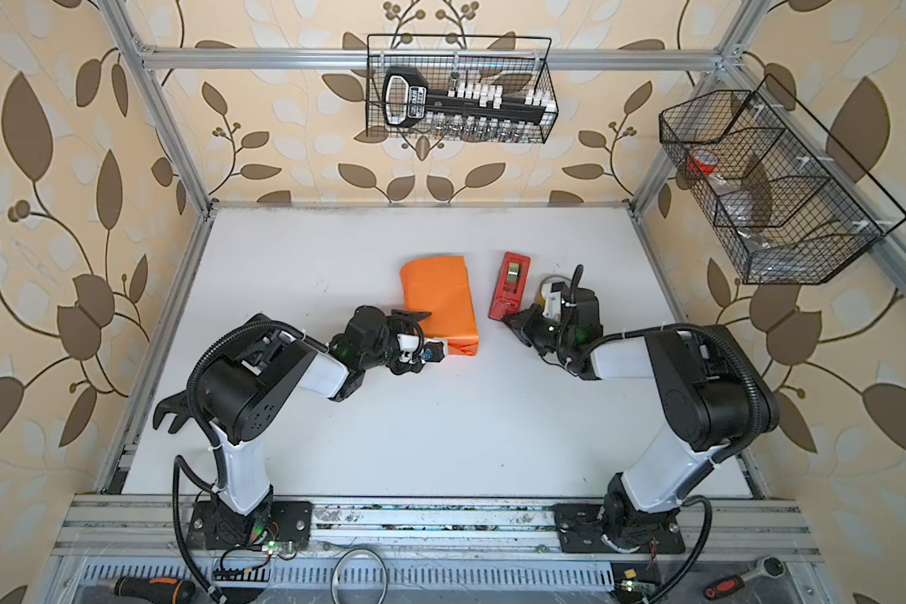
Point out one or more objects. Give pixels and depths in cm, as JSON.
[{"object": "black socket tool set", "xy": [407, 100], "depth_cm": 85.4}, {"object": "red handled ratchet wrench", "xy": [773, 566], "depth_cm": 70.8}, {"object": "red capped item in basket", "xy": [699, 164], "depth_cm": 81.6}, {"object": "aluminium front rail", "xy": [88, 528], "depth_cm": 76.8}, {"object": "metal ring", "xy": [348, 552], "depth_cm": 69.0}]
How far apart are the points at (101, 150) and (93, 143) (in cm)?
2.1
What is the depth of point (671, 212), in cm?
114.5
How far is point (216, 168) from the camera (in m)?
1.183
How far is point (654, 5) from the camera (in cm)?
86.4
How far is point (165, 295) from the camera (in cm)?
110.1
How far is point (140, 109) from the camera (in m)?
0.986
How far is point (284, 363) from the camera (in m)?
0.522
